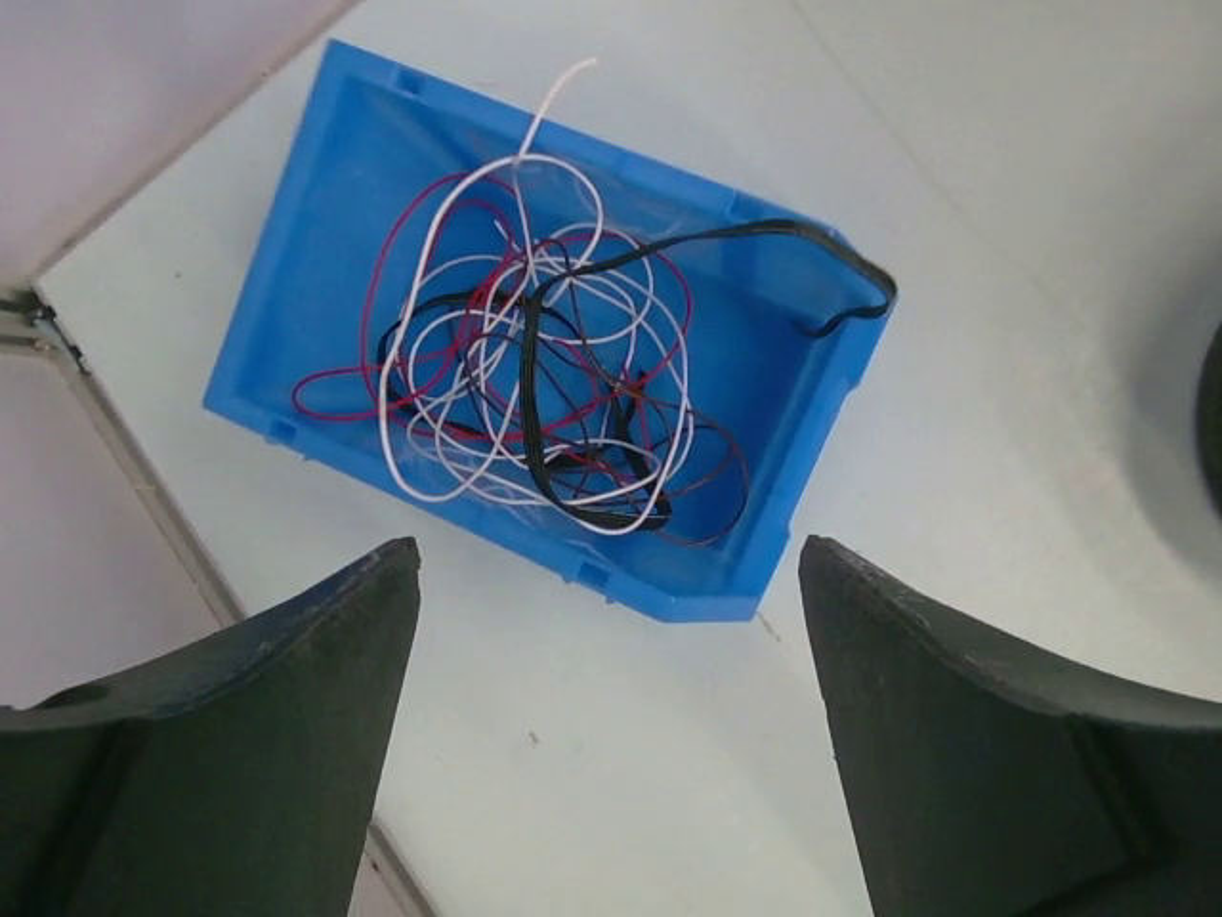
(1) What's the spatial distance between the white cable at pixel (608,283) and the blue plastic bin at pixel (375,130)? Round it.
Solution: ~13 cm.
